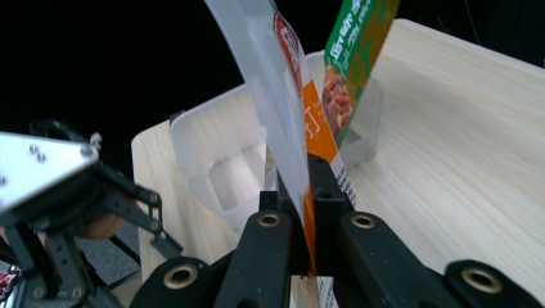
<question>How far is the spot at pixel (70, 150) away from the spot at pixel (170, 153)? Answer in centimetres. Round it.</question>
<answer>28 cm</answer>
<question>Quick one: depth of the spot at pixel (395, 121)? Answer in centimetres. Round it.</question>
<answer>39 cm</answer>
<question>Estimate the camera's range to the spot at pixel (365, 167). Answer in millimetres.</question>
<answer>352 mm</answer>
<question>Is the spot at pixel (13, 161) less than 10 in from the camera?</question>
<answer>Yes</answer>
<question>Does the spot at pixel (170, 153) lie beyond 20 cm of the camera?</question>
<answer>Yes</answer>
